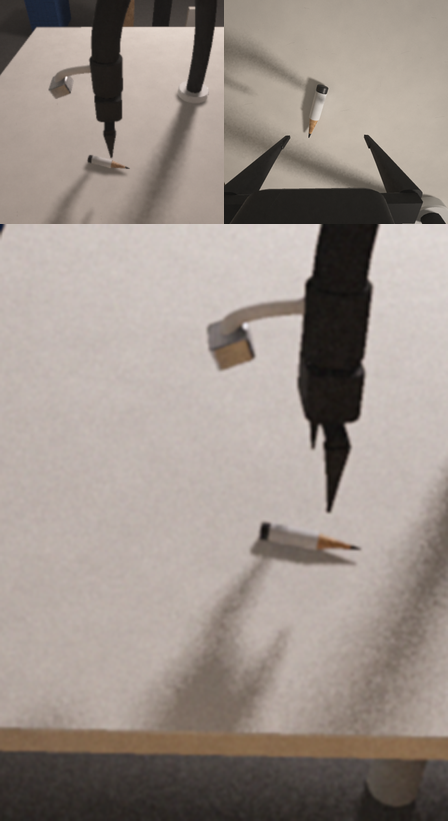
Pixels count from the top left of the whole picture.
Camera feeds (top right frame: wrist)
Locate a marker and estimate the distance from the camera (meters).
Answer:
(317,106), 0.177 meters

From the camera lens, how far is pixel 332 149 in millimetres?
228

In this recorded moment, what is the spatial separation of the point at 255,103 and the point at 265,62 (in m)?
0.071

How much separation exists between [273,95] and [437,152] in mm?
320

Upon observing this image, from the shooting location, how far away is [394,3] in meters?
0.144

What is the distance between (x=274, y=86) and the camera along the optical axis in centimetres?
18.4

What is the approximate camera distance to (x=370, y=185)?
0.263 meters

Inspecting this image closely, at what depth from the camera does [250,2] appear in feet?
0.479

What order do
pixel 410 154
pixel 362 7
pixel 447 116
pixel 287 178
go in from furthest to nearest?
1. pixel 287 178
2. pixel 410 154
3. pixel 447 116
4. pixel 362 7

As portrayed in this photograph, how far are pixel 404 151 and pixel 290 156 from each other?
22.7 cm

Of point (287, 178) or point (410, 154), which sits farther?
point (287, 178)

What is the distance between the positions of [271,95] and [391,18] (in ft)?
0.671

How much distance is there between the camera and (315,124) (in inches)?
7.62

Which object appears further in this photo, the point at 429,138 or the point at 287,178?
the point at 287,178

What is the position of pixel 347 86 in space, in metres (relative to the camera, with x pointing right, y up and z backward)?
(0.018, 0.040, -0.182)

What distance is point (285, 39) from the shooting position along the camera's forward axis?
160mm

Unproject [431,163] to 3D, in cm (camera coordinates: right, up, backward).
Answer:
(19.3, -10.3, -23.5)

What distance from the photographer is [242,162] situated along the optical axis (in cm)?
24.4
